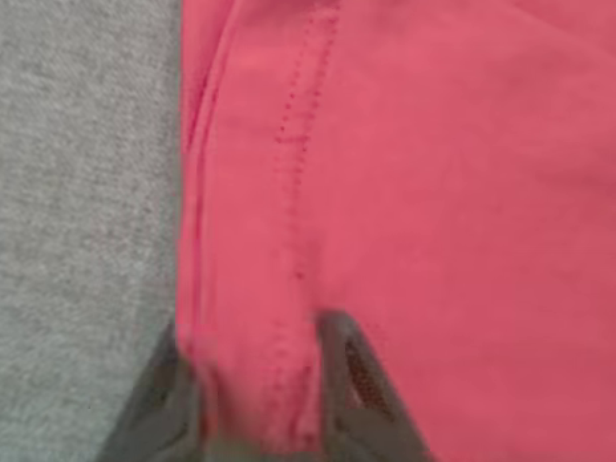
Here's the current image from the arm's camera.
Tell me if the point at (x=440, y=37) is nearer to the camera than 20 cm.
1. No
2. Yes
2

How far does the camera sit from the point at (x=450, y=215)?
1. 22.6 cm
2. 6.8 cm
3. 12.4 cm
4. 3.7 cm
3

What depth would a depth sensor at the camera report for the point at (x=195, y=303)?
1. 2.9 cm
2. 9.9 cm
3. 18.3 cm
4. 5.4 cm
2

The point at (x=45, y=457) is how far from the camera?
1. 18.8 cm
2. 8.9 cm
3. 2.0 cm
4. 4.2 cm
2

